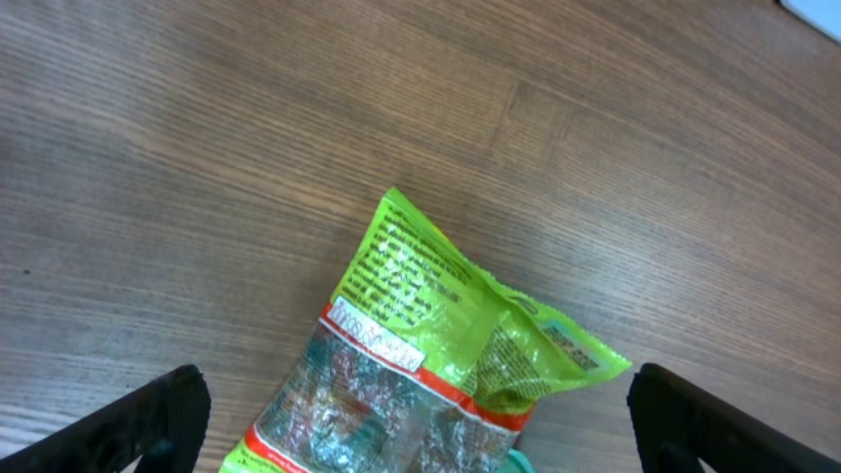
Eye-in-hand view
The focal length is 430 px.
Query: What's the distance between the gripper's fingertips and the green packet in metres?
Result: approximately 0.10 m
